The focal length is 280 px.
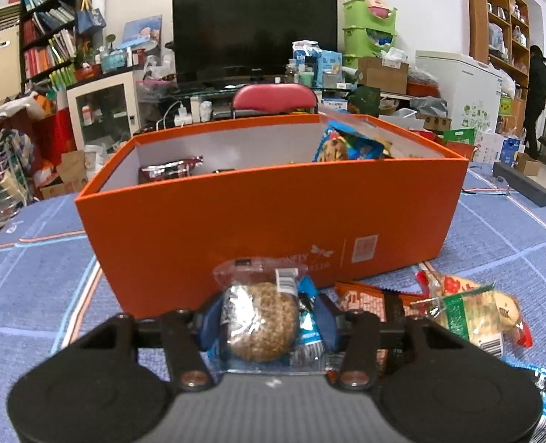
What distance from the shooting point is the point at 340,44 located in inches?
65.42

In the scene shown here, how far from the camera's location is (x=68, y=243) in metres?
0.268

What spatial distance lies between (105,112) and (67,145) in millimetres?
311

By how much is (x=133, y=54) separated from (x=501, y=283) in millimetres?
1761

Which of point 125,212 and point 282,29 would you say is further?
point 282,29

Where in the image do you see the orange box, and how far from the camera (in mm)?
(267, 223), 163 mm

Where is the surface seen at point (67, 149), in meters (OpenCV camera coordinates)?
(-1.241, -0.449, 1.277)

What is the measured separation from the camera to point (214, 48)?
4.542 ft

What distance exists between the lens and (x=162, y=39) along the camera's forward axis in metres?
1.536

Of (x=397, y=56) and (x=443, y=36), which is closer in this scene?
(x=397, y=56)

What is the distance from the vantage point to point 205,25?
1295 mm

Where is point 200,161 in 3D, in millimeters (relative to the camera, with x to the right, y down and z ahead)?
(-78, -65, 287)

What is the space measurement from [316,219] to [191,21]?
171.2 cm

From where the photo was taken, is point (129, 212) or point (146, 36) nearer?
point (129, 212)

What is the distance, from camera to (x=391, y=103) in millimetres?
1455

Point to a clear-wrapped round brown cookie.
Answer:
(262, 324)

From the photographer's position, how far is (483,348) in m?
0.112

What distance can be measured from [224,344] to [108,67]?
165.9 cm

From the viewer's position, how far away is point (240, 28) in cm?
133.5
